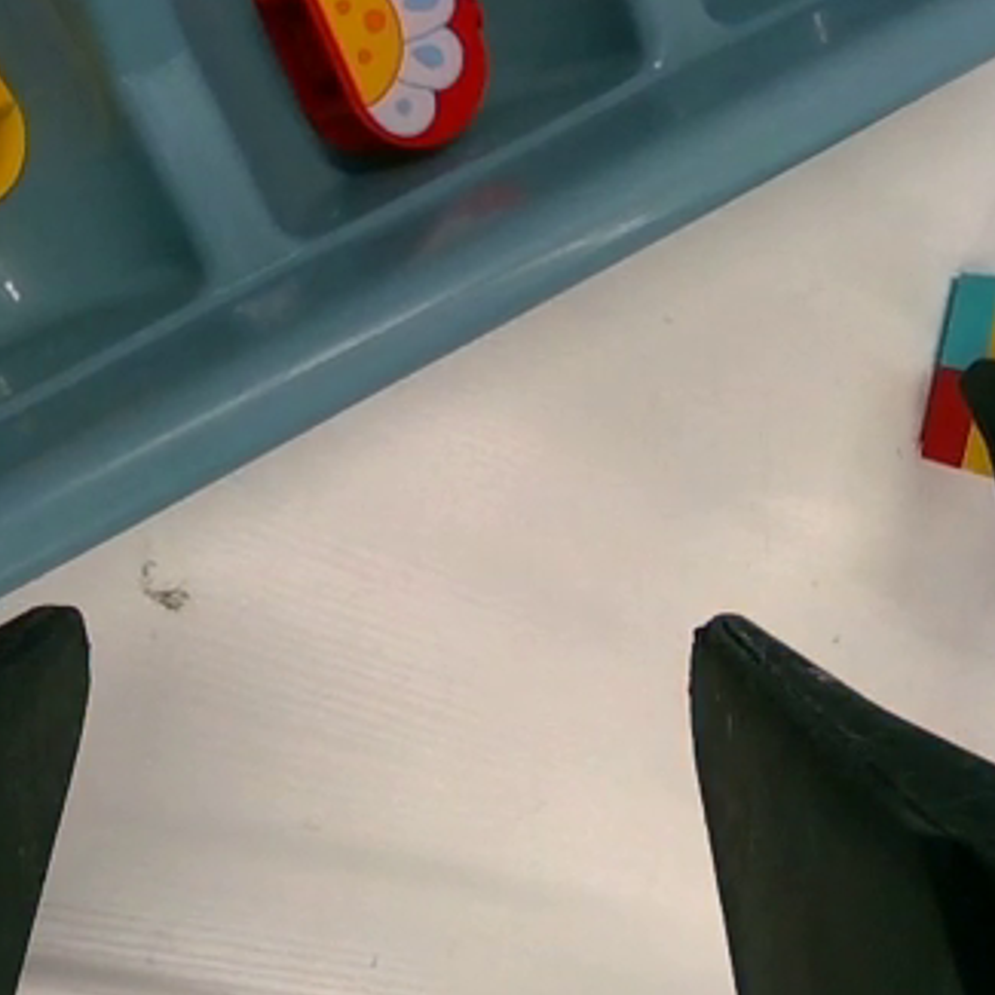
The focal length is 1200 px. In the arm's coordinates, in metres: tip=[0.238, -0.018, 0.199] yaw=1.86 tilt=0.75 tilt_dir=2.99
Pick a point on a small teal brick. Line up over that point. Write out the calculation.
Small teal brick: pixel (975, 295)
Going straight down, the gripper lands at: (216, 487)
Offset right in the image: about 0.265 m
Offset up in the image: about 0.031 m
Image right, in the arm's axes = (cos(yaw), sin(yaw)) = (cos(1.86), sin(1.86)) = (-0.285, 0.958)
Image up, in the arm's axes = (-sin(yaw), cos(yaw)) = (-0.958, -0.285)
Move = offset right * image right + offset up * image up = 0.265 * (-0.285, 0.958) + 0.031 * (-0.958, -0.285) = (-0.105, 0.245) m
New position = tip + move = (0.238, -0.018) + (-0.105, 0.245) = (0.133, 0.227) m
Distance to move = sqrt((-0.105)^2 + 0.245^2) = 0.267 m
Lined up to begin with (within 0.02 m)? 0.267 >= 0.02, so no
